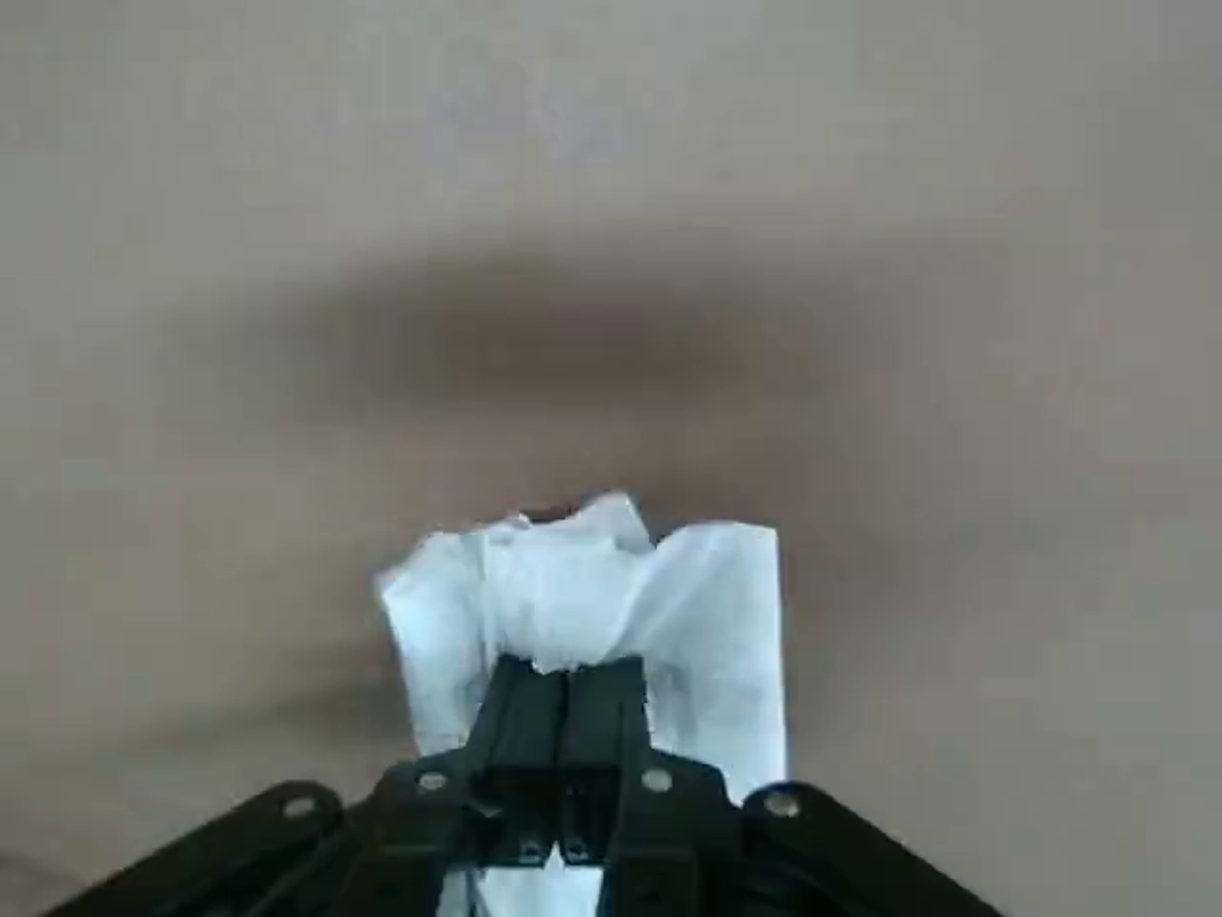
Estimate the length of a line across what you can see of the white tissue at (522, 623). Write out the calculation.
True span ≈ 8.8 cm
Edge pixels: (383, 602), (779, 662)
Apparent span = √((779 - 383)² + (662 - 602)²) = 401 px
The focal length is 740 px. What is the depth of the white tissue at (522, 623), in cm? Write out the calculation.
Distance = focal length × true span / apparent span = 740 × 8.8 / 401 = 16.2 cm
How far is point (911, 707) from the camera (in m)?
0.178
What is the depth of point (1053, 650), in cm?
17.3
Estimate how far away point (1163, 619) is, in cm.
17.1
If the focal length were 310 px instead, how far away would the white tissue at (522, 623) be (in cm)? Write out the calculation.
Distance = focal length × true span / apparent span = 310 × 8.8 / 401 = 6.8 cm
